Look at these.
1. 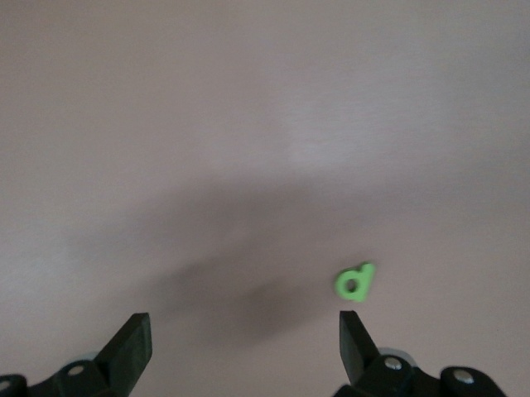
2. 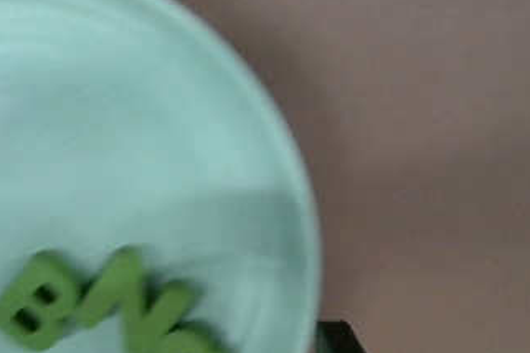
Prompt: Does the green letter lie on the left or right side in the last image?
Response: left

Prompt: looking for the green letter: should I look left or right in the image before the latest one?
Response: right

